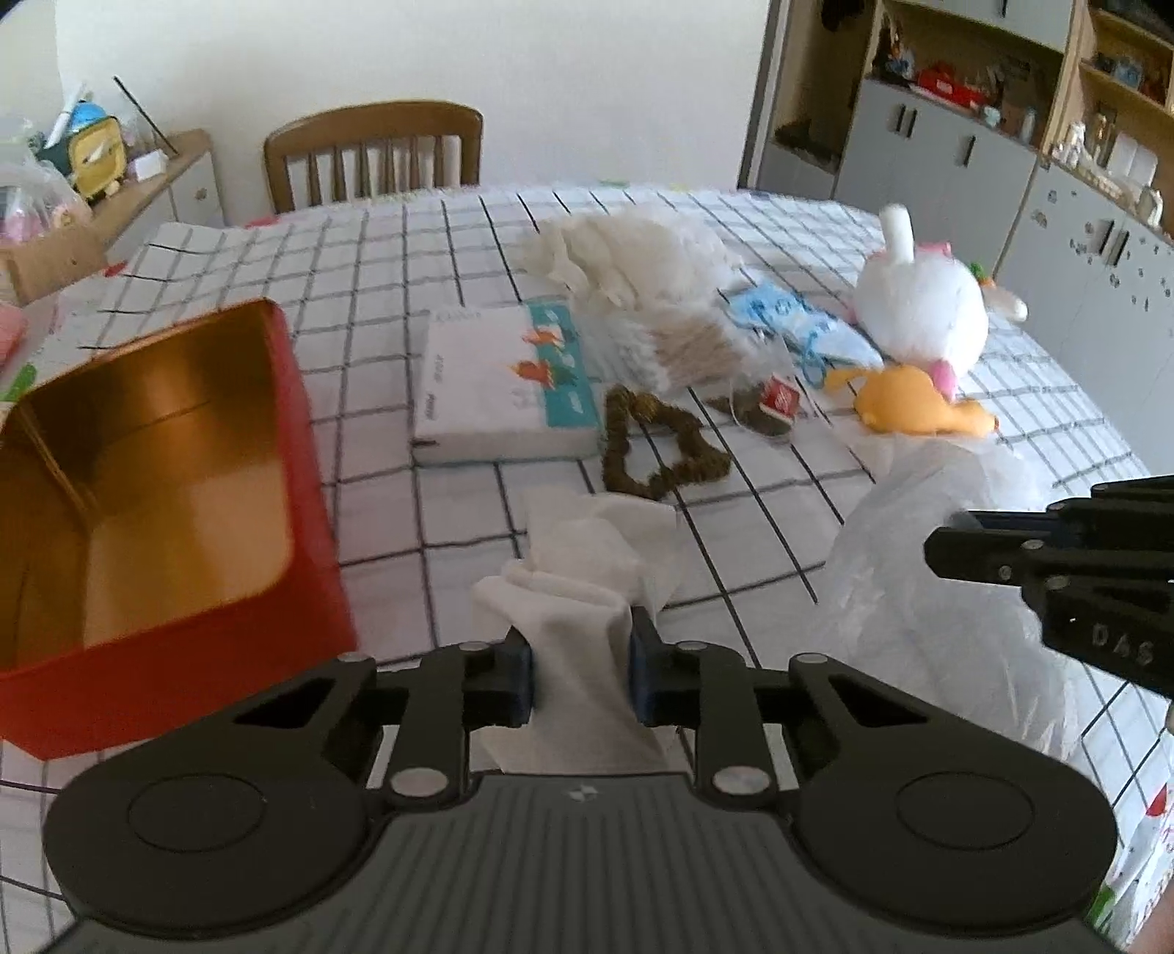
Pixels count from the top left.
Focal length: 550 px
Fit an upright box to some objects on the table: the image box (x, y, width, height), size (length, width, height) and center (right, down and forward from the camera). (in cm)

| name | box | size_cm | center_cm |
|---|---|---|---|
| brown fuzzy ring | [602, 386, 130, 114] | [5.8, 5.4, 2.0] | [3.1, -1.5, 25.5] |

